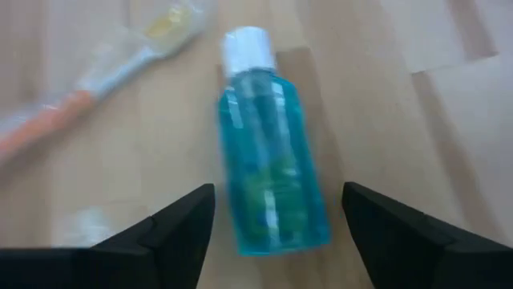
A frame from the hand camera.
The sideways and vertical offset from the gripper's axis to the blue mouthwash bottle at (271, 160) is 0.01 m left and 0.02 m up.
